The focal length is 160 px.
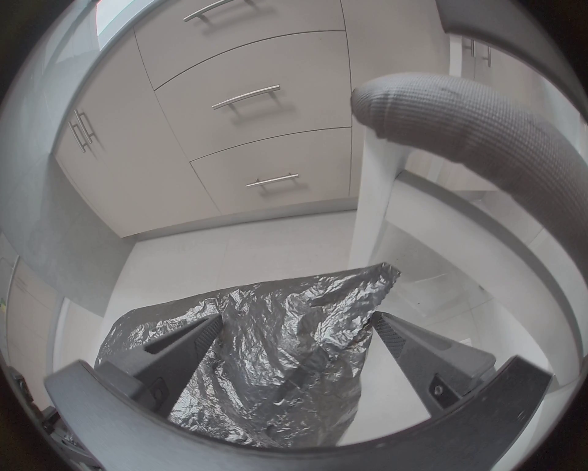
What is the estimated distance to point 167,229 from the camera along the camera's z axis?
2.294 ft

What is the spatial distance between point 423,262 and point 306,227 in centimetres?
43.1

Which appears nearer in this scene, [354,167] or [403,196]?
[403,196]

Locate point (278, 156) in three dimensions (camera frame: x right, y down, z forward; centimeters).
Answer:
(-4.1, -20.9, 39.4)

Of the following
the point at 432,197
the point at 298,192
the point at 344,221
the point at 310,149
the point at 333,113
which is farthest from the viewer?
the point at 344,221

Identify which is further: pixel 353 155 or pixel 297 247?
pixel 297 247

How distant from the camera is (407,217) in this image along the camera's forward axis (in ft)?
0.325

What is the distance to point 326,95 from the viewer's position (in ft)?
0.901

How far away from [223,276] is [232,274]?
0.113 feet

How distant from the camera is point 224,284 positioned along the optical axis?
497 mm

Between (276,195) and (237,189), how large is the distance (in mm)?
125

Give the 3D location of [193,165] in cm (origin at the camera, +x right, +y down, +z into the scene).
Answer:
(-29.3, -20.4, 39.5)

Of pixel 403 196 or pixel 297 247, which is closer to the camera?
pixel 403 196

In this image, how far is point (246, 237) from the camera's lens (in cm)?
61.8

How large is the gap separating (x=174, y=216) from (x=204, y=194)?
0.208 m

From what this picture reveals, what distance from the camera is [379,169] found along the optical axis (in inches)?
3.73

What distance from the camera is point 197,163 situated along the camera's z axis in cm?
39.0

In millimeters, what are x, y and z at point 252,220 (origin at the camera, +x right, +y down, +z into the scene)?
(-174, -64, 664)

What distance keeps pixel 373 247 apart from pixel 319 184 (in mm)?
353

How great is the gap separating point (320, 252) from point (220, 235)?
42.8 cm

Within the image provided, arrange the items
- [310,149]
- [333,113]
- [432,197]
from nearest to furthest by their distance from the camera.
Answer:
[432,197]
[333,113]
[310,149]

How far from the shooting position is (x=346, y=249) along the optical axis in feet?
1.678

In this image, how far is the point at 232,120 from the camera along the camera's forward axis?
313 mm
